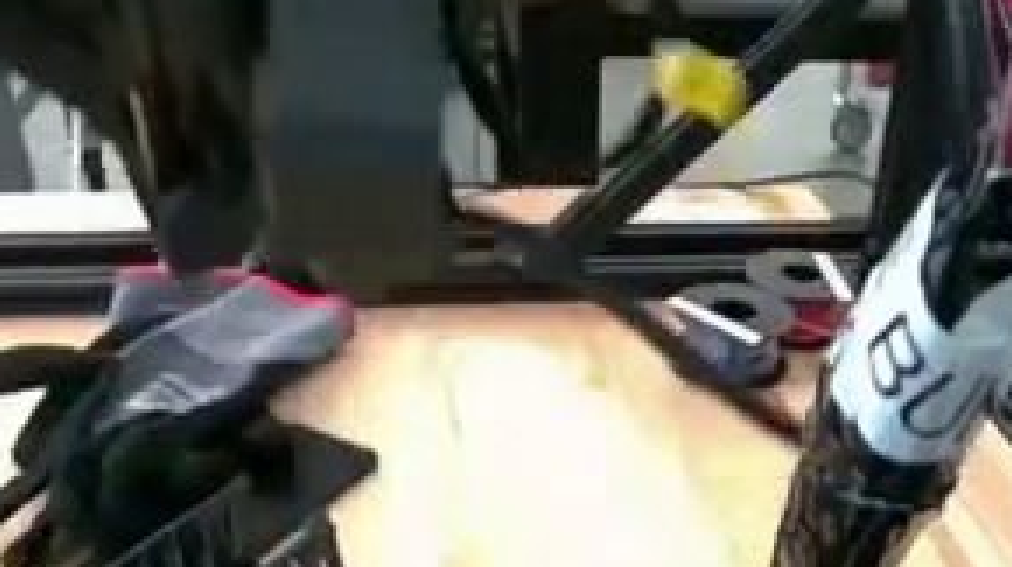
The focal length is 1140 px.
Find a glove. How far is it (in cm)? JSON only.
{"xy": [152, 428], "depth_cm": 47.5}
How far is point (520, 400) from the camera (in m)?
0.597
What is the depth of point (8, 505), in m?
0.470
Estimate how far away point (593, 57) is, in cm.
106.8
